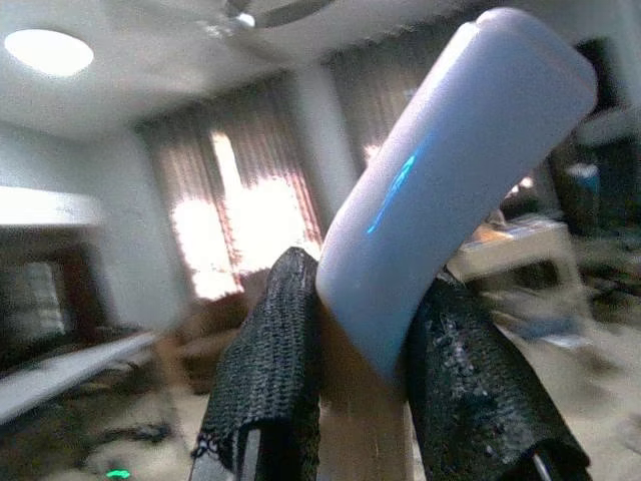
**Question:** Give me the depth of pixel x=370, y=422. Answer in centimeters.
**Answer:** About 8.2 cm from the camera.

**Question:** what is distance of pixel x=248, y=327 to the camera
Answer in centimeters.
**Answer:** 6.9 cm.

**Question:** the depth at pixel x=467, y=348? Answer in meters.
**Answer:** About 0.061 m.

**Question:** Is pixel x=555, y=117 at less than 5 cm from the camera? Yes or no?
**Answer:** No.

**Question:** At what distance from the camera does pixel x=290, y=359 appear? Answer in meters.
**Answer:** Pixel x=290, y=359 sits about 0.060 m away.

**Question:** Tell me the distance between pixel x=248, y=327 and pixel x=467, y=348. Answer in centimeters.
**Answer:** The distance is about 3.5 cm.

